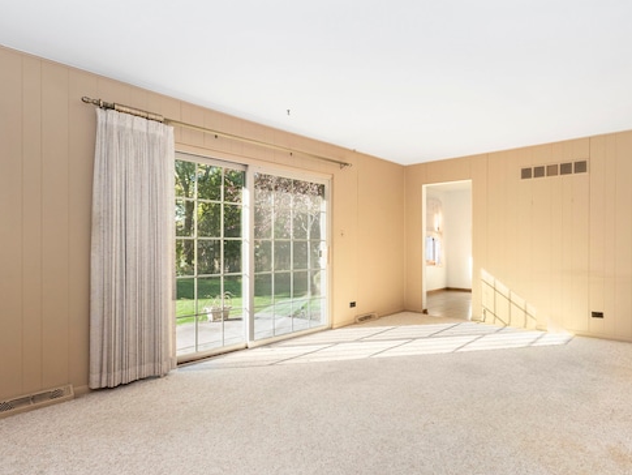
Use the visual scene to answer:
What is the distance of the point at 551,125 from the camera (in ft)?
14.1

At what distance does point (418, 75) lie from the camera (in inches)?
122

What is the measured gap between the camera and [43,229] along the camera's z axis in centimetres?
314

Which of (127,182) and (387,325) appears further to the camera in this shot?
(387,325)

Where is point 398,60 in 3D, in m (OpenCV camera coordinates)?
(0.62, -1.32, 2.85)

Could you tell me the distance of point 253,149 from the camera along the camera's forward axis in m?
4.49

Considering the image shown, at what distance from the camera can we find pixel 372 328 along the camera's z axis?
17.9ft

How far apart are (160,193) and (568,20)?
3.38 meters

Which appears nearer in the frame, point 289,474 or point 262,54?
point 289,474

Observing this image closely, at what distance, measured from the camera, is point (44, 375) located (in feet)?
10.3

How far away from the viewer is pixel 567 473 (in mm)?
1957

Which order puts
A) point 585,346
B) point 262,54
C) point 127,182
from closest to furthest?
point 262,54, point 127,182, point 585,346

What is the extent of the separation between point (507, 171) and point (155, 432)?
5207mm

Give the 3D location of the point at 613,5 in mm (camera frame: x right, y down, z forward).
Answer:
(1705, -1327, 2082)

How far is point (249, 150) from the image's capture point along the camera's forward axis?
445 cm

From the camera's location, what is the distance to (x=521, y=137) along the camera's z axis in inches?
189

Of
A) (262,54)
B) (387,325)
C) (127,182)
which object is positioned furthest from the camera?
(387,325)

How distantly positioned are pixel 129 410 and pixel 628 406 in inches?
143

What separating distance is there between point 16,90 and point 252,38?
1.80 meters

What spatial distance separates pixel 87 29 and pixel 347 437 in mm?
3094

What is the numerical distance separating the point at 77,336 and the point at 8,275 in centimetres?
66

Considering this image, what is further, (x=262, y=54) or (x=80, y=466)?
(x=262, y=54)

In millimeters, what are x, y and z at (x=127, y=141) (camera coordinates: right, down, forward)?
(-1593, -818, 3471)
